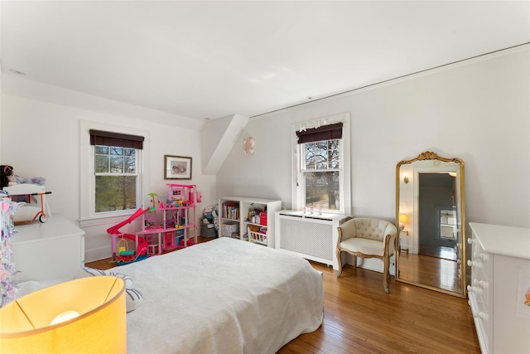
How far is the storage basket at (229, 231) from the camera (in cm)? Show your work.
Endpoints: (221, 230), (238, 230)
Real size ≈ 34.6 cm
Apparent size = 238 - 221 = 17 px
Focal length ≈ 220 px
Distance = focal length · real size / apparent size = 220 · 34.6 / 17 = 447.8 cm
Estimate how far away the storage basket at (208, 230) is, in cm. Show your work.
Endpoints: (200, 231), (217, 231)
Real size ≈ 35.9 cm
Apparent size = 217 - 200 = 17 px
Distance = focal length · real size / apparent size = 220 · 35.9 / 17 = 464.6 cm
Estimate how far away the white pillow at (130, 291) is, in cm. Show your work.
Endpoints: (85, 266), (135, 309)
Real size ≈ 38.0 cm
Apparent size = √((135 - 85)² + (309 - 266)²) = 66 px
Distance = focal length · real size / apparent size = 220 · 38.0 / 66 = 126.7 cm
